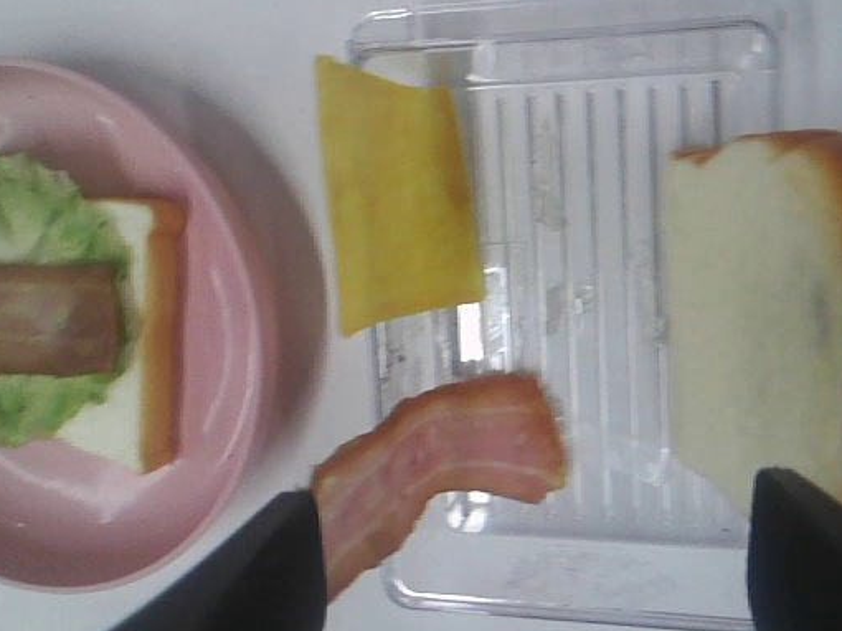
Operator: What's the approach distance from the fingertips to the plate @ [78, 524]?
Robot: 20.1 centimeters along the approach axis.
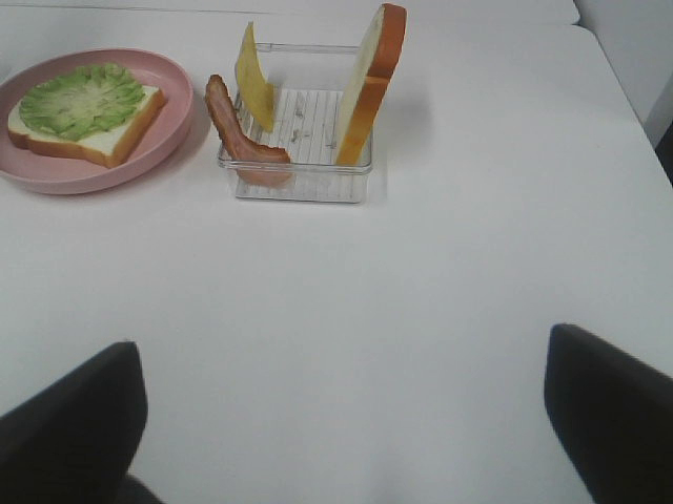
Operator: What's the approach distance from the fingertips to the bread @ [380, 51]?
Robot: 33.7 centimeters along the approach axis.
